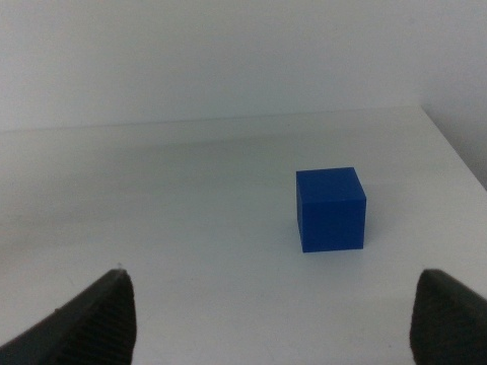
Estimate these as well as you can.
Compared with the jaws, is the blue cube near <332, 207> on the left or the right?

Going by the photo, right.

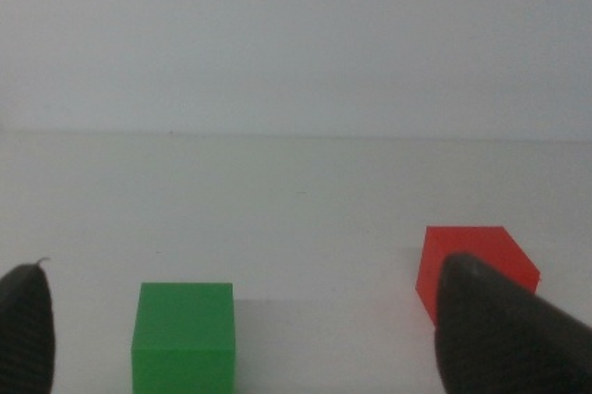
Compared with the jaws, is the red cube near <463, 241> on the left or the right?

Going by the photo, right.

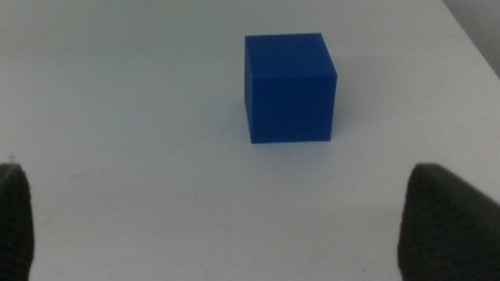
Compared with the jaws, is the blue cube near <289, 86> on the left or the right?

Going by the photo, right.

